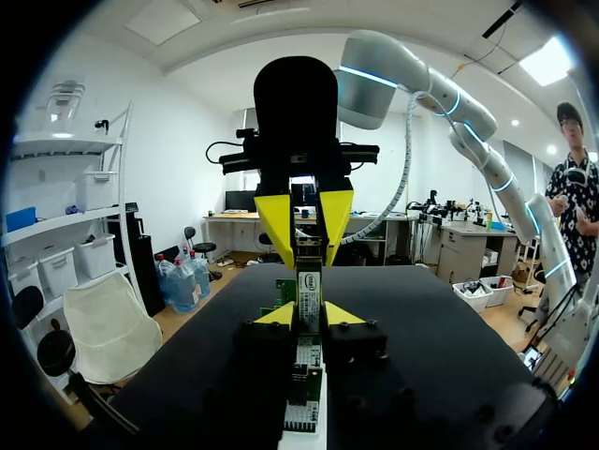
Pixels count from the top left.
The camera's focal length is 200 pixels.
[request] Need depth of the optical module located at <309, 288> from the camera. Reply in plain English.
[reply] Its depth is about 108 millimetres.
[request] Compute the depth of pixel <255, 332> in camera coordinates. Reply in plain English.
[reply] I'd estimate 72 millimetres.
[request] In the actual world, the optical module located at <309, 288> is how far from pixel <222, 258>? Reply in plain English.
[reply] 3229 millimetres or so.
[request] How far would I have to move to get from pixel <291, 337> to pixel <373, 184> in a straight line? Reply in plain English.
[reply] Straight line: 3027 millimetres.
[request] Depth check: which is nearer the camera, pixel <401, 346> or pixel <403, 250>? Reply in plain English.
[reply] Should be pixel <401, 346>.
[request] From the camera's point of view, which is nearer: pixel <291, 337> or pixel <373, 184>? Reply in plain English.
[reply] That would be pixel <291, 337>.
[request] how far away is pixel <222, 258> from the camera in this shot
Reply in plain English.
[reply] Estimated at 2979 millimetres.
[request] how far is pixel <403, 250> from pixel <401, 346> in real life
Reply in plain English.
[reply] 2636 millimetres or so.
